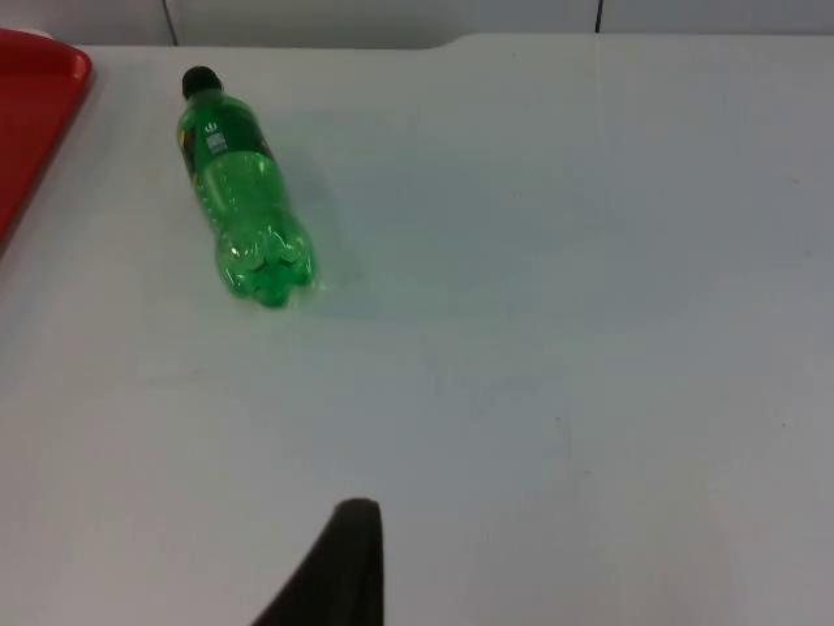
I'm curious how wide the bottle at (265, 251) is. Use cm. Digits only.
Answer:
5.8
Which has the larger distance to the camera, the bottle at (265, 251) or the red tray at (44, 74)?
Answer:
red tray
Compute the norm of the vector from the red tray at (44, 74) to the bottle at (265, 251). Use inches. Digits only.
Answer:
14.0
